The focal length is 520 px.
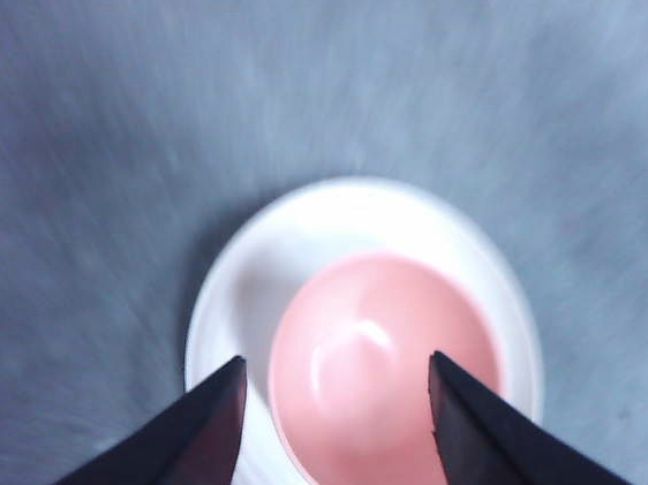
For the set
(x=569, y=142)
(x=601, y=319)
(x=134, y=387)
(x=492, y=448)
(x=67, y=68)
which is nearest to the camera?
(x=492, y=448)

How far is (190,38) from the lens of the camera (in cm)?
32.9

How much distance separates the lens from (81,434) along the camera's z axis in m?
0.253

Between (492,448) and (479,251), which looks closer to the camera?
(492,448)

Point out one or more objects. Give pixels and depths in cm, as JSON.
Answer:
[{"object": "bowl", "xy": [366, 394], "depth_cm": 29.9}]

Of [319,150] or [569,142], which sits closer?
[319,150]

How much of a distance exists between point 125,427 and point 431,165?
246mm

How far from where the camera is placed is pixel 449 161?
367 mm

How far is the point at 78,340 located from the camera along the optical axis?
0.264 m

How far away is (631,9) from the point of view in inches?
18.83

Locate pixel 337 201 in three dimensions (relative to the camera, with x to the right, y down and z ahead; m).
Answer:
(0.008, -0.024, 0.306)

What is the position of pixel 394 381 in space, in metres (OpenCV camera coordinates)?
(0.041, 0.081, 0.303)

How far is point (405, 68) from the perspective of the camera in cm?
37.7

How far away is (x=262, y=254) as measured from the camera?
0.291 metres

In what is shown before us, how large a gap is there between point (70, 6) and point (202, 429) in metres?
0.303

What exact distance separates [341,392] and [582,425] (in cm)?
16.7

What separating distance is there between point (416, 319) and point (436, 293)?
2.7 centimetres

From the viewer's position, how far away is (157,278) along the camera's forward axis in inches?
11.19
